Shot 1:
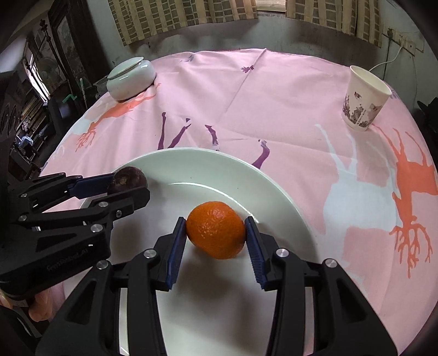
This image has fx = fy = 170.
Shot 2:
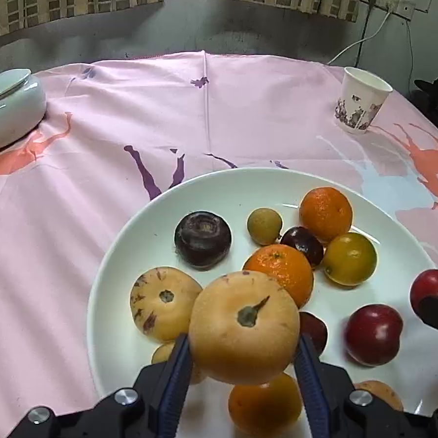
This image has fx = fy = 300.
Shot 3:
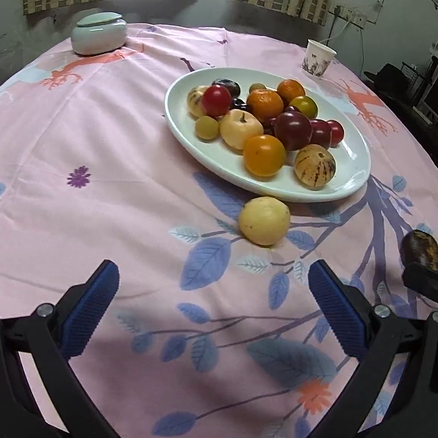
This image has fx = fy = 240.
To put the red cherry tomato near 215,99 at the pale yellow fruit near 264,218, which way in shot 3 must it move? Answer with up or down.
Down
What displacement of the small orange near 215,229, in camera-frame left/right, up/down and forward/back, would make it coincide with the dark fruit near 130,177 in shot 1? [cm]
Left by 7.7 centimetres, up by 3.4 centimetres and forward by 3.1 centimetres
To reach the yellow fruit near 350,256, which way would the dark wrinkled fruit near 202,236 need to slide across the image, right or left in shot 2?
Right
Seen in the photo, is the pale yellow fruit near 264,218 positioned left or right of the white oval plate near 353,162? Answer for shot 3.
Left
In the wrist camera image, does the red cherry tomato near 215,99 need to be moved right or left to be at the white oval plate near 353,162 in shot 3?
Right
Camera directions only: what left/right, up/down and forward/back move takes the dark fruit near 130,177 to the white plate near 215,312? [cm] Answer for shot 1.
Right by 7.7 centimetres, down by 11.1 centimetres and back by 3.1 centimetres
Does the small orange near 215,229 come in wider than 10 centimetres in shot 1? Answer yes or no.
No
